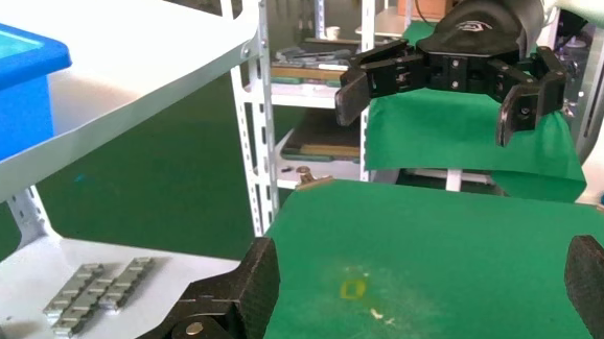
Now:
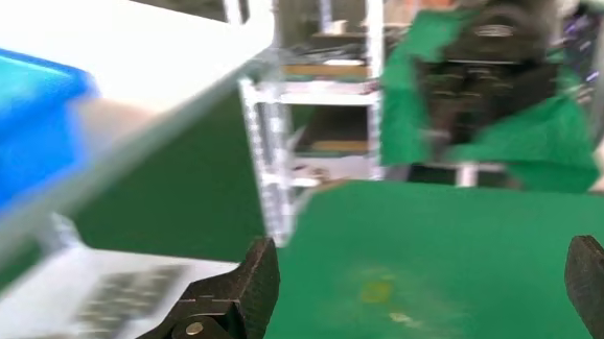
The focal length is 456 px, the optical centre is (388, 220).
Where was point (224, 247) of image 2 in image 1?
[204, 242]
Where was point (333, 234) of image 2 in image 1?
[315, 230]
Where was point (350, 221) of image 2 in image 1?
[333, 219]
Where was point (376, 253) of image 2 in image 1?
[358, 251]
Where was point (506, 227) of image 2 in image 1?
[489, 231]
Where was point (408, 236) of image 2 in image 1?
[390, 235]
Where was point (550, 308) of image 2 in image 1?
[529, 310]
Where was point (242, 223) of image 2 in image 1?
[227, 224]
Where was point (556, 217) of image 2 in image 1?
[539, 222]
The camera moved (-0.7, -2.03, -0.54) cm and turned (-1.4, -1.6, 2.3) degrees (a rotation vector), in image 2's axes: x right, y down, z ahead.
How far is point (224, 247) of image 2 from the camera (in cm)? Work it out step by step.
In image 1: (204, 242)
Lens distortion: small
With the camera's turn undone = (204, 242) rotated by (1.4, 1.6, -2.3) degrees = (220, 238)
Parallax in y = 238 − 247 = -9 px, too small to triangulate
Depth ≈ 201.9 cm
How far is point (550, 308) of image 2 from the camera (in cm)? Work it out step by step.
In image 1: (529, 310)
Lens distortion: small
With the camera's turn undone = (529, 310) rotated by (1.4, 1.6, -2.3) degrees = (546, 293)
Parallax in y = 293 − 308 = -15 px
Pixels from centre = 293 − 220 = 73 px
Depth = (focal length × move down − pixels from centre × move ahead) / parallax = (456 × (-2.03) − 73 × (-0.54)) / (-15) = (-925.68 − (-39.42)) / (-15) = -886.26 / (-15) = 59.1 cm
